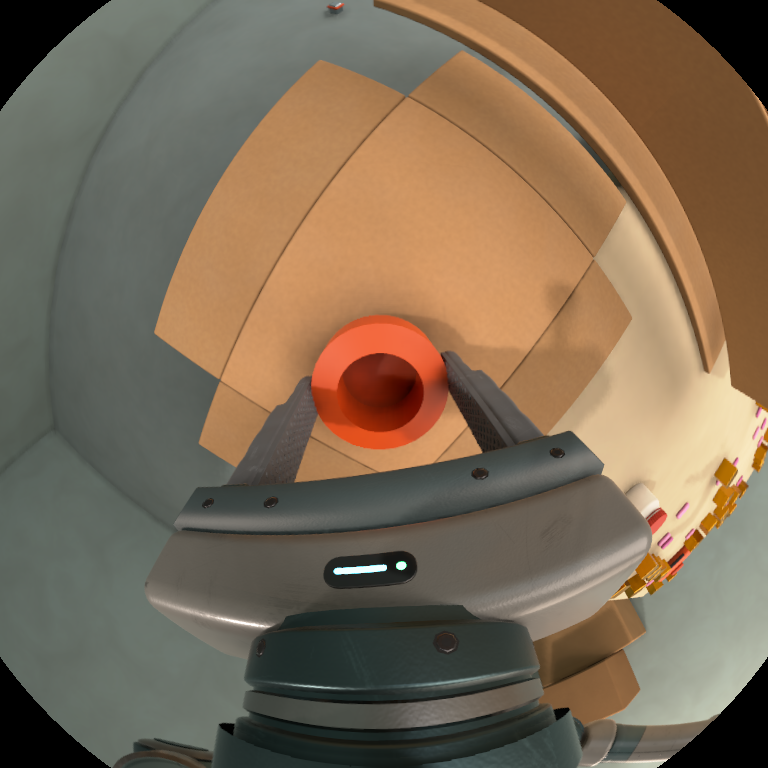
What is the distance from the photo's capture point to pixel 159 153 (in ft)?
2.035

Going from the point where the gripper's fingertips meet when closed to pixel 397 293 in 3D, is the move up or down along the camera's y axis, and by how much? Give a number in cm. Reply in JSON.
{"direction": "up", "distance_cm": 6.6}

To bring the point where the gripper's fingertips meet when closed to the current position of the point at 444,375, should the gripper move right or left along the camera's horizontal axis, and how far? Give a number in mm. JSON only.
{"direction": "right", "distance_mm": 44}

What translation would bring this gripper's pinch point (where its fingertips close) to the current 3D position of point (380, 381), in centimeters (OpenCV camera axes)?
(0.1, 0.2, 1.6)

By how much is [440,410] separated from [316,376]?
89 millimetres

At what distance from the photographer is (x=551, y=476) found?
6.1 cm

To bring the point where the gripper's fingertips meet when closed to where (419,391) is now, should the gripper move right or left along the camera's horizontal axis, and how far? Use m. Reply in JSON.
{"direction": "right", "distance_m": 0.029}

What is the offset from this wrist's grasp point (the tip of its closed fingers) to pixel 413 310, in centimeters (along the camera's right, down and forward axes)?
(2.7, -5.4, 0.8)

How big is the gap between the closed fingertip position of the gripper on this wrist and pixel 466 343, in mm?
81

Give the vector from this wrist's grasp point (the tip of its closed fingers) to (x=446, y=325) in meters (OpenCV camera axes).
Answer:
(0.054, -0.043, 0.014)

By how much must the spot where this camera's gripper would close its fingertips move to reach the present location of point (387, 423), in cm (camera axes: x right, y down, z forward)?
(0.6, 3.3, 0.0)

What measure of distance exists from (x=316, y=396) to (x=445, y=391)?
0.088 meters

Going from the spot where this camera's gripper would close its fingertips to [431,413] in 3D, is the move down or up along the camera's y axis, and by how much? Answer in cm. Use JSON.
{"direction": "down", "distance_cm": 2.5}

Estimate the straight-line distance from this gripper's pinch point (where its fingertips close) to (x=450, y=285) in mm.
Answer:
92

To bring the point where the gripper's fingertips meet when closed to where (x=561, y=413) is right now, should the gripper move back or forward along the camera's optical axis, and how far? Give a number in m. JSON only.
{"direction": "forward", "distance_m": 0.052}

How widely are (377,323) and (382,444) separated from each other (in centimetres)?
8.8

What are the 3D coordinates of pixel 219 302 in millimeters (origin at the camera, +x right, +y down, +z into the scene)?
(-139, -69, 206)

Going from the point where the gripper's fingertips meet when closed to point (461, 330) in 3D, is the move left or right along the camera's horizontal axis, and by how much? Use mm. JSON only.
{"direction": "right", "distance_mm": 67}

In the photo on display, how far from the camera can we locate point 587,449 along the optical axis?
66 millimetres

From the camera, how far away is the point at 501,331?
0.738ft
